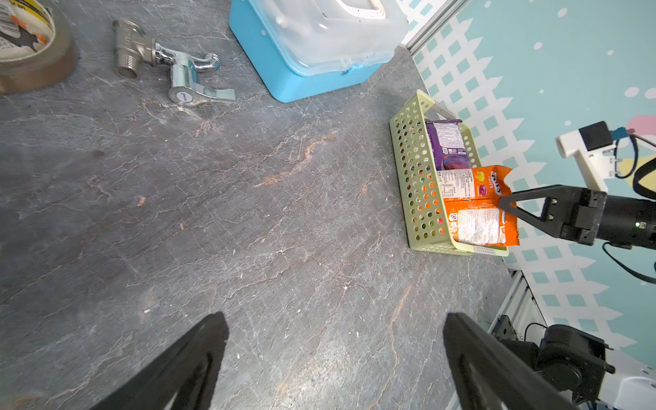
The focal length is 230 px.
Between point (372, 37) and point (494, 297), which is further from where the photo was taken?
point (494, 297)

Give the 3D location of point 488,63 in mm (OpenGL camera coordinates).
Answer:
(439, 354, -639)

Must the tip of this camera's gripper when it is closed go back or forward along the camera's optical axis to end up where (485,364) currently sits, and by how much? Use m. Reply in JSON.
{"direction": "back", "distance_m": 0.024}

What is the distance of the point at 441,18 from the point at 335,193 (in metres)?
0.69

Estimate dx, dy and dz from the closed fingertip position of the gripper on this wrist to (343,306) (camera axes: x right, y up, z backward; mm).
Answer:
(16, -80, -200)

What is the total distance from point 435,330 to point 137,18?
0.57 meters

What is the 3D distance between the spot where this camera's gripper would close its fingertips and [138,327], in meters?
0.18

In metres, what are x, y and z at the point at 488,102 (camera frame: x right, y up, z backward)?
(0.449, 0.257, -0.655)

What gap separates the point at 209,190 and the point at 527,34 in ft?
2.61

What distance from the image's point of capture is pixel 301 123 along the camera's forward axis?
1.168ft

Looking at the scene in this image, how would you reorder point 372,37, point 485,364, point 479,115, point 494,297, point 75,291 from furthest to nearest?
point 479,115, point 494,297, point 372,37, point 75,291, point 485,364

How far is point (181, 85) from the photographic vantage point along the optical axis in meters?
0.24

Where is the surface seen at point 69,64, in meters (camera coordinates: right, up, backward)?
(-0.236, 0.113, -0.206)

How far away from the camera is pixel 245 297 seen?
0.23 metres

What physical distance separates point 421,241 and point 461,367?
0.32 metres

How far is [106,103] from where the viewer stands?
220 mm

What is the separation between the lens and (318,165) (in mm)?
349

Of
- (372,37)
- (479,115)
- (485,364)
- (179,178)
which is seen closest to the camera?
(485,364)

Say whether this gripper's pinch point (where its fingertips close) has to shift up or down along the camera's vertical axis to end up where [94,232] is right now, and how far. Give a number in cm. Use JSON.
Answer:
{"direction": "up", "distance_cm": 2.4}

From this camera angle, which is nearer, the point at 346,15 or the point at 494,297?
the point at 346,15

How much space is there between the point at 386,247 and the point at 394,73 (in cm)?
45.2

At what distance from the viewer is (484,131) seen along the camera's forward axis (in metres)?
0.67

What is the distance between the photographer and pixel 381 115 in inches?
19.74

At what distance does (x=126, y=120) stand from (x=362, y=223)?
306 millimetres

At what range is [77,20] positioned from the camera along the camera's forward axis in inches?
8.99

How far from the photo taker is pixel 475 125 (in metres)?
0.69
